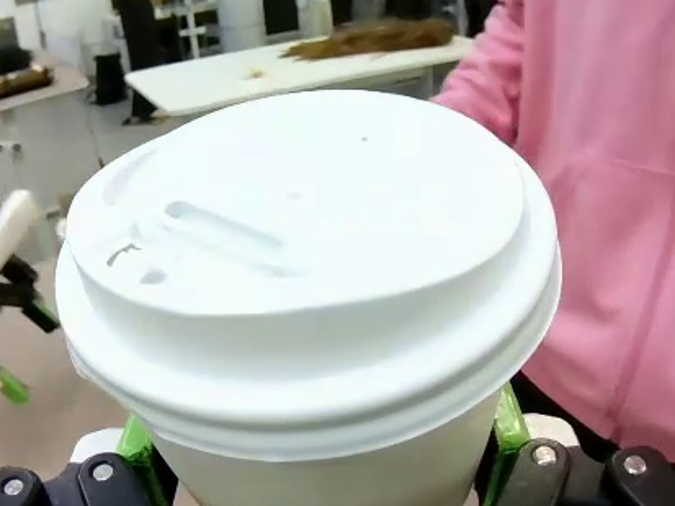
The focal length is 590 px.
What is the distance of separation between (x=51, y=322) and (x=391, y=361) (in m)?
0.55

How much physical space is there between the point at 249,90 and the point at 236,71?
0.24m

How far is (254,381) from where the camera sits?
72 millimetres

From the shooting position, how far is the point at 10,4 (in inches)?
193.91

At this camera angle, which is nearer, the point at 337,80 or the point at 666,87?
the point at 666,87

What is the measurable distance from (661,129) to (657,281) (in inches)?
4.11

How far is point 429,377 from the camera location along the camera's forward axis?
7.2 cm

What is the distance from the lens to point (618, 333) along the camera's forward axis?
407 mm

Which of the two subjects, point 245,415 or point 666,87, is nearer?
point 245,415

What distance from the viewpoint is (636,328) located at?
39.3 centimetres

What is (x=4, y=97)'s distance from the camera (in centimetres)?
173.6

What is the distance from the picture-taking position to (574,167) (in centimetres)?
41.0

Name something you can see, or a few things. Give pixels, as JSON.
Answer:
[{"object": "cup", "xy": [306, 291]}]

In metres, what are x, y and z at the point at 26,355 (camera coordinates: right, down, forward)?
(-0.376, 0.130, 0.653)

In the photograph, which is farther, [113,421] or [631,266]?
[113,421]

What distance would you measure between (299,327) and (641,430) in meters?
0.43

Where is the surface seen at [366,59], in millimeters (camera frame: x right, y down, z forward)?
(98, -604, 1798)

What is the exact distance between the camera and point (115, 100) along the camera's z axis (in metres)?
4.71
